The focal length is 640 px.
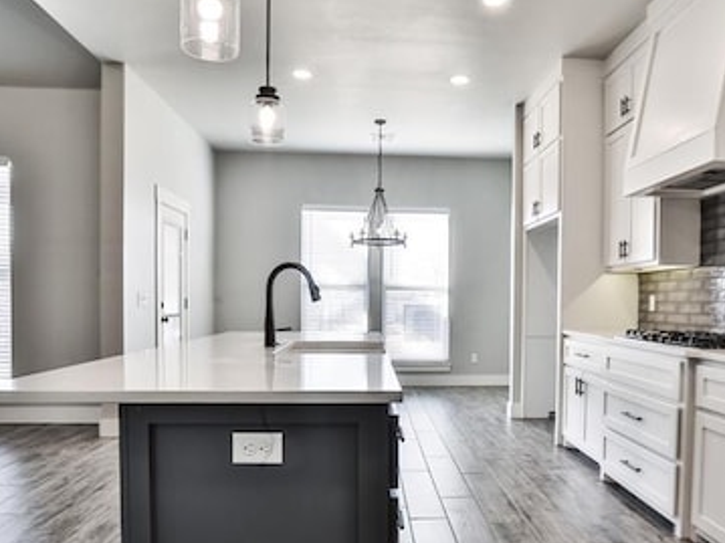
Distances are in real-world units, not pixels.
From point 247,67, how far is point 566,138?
2472 mm

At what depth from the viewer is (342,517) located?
5.00ft

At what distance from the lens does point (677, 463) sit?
111 inches

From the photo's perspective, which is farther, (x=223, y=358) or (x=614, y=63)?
(x=614, y=63)

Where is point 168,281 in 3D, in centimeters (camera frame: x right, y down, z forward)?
(-183, 12, 634)

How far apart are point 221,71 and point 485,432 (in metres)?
3.55

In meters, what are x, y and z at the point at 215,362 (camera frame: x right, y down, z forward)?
(-0.47, 0.30, 2.10)

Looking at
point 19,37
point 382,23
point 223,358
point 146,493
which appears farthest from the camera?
point 19,37

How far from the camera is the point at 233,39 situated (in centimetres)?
235

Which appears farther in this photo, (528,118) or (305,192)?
(305,192)

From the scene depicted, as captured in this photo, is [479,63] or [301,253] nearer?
[479,63]

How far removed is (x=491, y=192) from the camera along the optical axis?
26.4 feet

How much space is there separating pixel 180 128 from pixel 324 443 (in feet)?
18.7

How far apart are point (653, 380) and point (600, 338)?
71 cm

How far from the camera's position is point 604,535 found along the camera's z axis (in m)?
2.83

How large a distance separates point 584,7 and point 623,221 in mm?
1344

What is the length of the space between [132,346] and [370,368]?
12.6ft

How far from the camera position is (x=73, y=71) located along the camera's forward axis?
569 centimetres

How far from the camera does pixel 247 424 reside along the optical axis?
152 cm

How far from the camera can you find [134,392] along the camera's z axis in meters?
1.41

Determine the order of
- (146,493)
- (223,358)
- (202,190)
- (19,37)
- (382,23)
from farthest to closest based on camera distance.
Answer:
(202,190)
(19,37)
(382,23)
(223,358)
(146,493)

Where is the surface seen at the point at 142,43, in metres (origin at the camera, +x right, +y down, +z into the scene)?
(-1.53, -1.59, 4.83)

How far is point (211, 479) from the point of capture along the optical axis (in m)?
1.53
